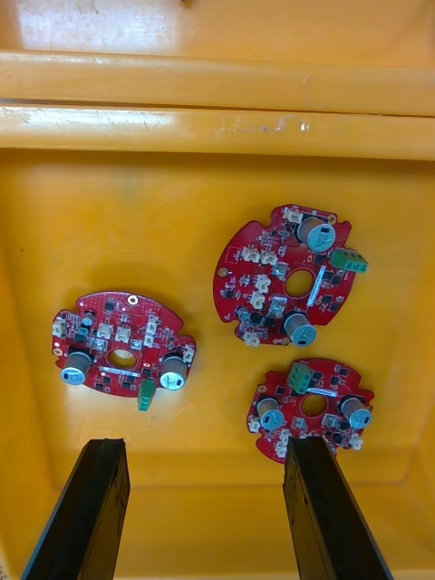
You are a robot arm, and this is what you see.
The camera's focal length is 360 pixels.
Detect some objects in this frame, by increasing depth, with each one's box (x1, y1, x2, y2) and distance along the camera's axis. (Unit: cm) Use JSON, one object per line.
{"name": "yellow plastic bin", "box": [0, 0, 435, 580], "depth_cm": 13.2}
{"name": "red circuit board", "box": [213, 205, 355, 345], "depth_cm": 21.0}
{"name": "red circuit board", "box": [52, 292, 196, 398], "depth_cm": 22.6}
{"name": "red circuit board", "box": [246, 358, 374, 464], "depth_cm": 25.4}

